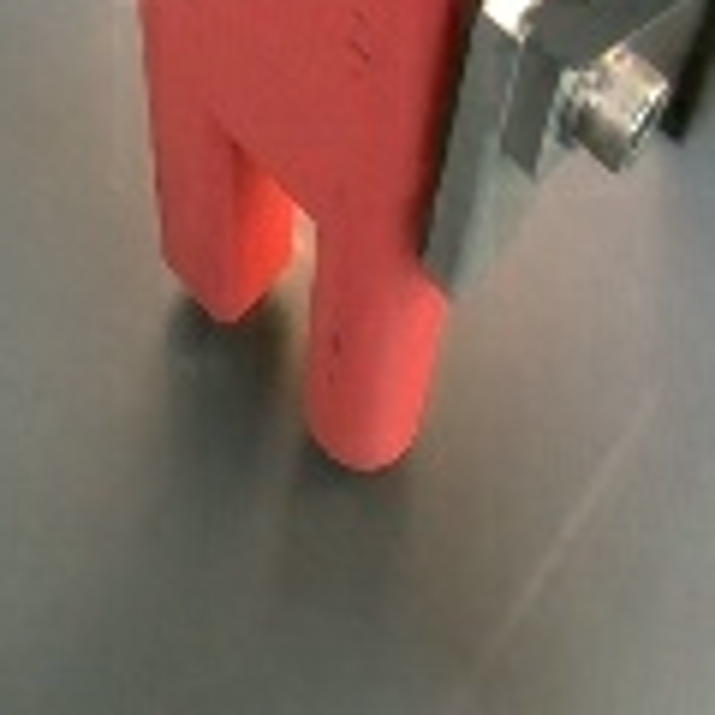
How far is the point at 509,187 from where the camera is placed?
0.425 ft

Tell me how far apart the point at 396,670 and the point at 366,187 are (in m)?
0.08

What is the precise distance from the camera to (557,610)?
192mm

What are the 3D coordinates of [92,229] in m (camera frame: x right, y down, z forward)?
(-0.064, -0.023, 0.218)

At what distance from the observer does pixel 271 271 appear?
0.20 m

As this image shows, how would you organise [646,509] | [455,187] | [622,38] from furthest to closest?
[646,509] → [455,187] → [622,38]

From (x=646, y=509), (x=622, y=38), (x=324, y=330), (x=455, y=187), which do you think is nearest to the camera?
(x=622, y=38)

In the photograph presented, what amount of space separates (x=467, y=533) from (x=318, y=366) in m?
0.04

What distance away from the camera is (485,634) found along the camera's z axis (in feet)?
0.62

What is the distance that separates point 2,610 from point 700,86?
0.18 metres

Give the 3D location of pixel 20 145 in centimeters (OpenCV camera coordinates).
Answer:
(-8.5, -4.0, 22.6)

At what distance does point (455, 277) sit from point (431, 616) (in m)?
0.07

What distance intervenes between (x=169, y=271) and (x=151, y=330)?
0.042 feet

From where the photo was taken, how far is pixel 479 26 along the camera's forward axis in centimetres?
10.8

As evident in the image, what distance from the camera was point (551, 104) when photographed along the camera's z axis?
107 millimetres

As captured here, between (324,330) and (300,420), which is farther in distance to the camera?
(300,420)

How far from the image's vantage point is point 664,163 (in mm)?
239

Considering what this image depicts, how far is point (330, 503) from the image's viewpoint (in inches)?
7.73

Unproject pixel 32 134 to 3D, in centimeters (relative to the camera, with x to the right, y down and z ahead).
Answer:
(-8.3, -4.3, 22.8)

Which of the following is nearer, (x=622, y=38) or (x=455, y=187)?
(x=622, y=38)

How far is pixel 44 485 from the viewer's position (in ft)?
0.63

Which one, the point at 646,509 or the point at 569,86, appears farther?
the point at 646,509

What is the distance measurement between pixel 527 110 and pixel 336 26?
0.094 ft
